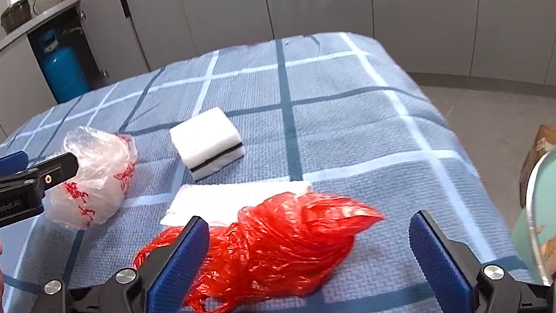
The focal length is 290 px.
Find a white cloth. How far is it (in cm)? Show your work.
Position in the image: (208, 142)
Edge pixels: (180, 157), (235, 127)
Apparent span = √((235 - 180)² + (157 - 127)²) = 63 px
Real span ≈ 5.3 cm
Distance = focal length × real span / apparent span = 290 × 5.3 / 63 = 24.4 cm
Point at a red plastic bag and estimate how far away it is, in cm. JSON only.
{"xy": [282, 246], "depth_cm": 13.4}
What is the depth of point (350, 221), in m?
0.126
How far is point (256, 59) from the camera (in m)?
0.402
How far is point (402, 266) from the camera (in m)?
0.149
